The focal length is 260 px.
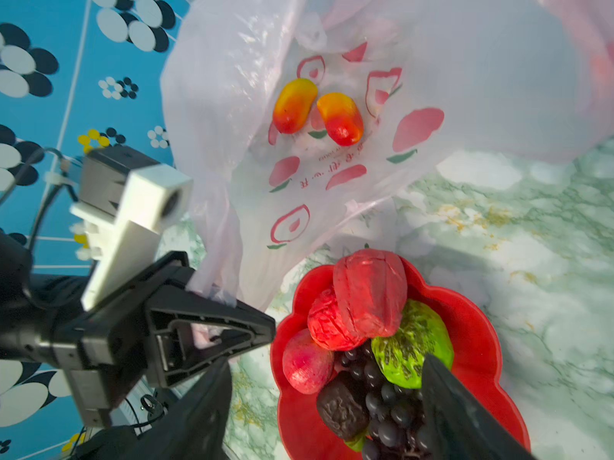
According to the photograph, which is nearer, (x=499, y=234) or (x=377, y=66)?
(x=499, y=234)

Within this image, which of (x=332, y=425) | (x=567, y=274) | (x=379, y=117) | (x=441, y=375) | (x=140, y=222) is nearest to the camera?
(x=441, y=375)

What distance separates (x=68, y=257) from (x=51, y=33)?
0.366 m

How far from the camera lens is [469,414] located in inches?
2.51

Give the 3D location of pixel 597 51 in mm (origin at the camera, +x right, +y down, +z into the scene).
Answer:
(274, -159, 219)

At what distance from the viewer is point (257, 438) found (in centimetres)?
38.6

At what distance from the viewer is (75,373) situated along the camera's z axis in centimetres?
14.8

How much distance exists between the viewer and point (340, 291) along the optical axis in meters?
0.239

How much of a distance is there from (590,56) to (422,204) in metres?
0.199

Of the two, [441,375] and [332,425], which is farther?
[332,425]

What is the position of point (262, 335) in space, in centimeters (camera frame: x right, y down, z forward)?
(-3.0, 6.9, 18.4)

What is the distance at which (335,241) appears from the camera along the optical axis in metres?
0.352

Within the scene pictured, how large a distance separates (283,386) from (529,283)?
284mm

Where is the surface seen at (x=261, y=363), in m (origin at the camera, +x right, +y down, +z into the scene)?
(-0.067, 0.189, 0.398)

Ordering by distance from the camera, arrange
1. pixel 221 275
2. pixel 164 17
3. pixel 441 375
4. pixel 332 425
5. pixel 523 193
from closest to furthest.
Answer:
pixel 441 375, pixel 221 275, pixel 523 193, pixel 332 425, pixel 164 17

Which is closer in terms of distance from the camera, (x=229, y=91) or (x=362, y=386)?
(x=229, y=91)

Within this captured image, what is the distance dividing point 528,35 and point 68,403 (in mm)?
1004

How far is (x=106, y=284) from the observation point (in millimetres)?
165

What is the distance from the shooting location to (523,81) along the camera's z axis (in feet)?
0.816

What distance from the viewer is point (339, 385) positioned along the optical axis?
0.276m

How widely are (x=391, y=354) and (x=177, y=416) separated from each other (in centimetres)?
19.9

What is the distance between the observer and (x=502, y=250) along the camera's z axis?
0.806 ft

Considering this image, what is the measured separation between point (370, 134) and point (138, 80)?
1.672 feet
